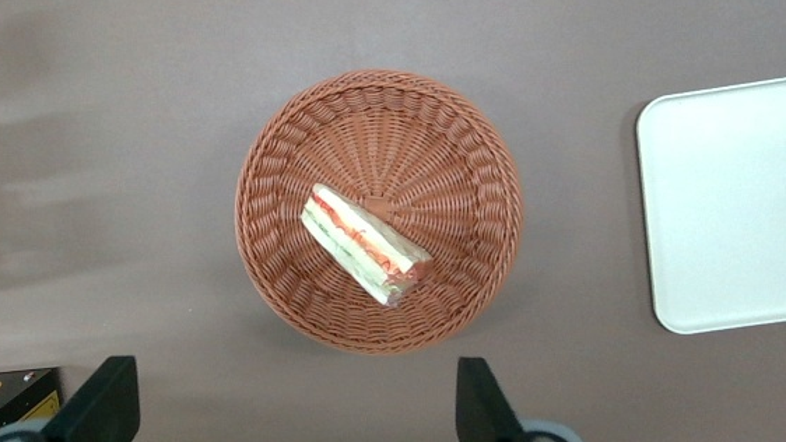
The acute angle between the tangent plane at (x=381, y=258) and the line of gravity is 48°.
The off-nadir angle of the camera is 9°.
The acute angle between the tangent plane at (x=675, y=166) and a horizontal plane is 0°.
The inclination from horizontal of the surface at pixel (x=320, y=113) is 56°.
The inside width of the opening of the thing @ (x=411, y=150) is 275 millimeters.
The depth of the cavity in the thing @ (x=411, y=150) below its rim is 46 millimeters.
